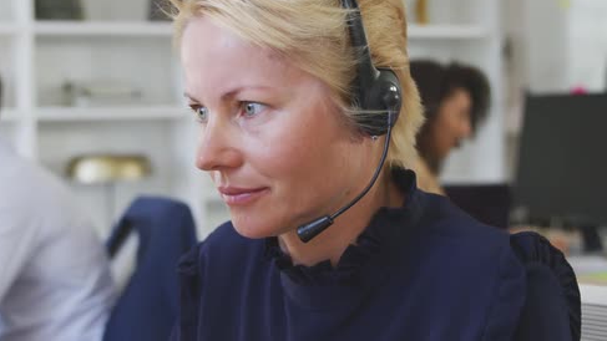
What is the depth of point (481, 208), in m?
2.865
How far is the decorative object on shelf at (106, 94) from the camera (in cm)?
414.1
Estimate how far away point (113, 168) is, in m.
4.086
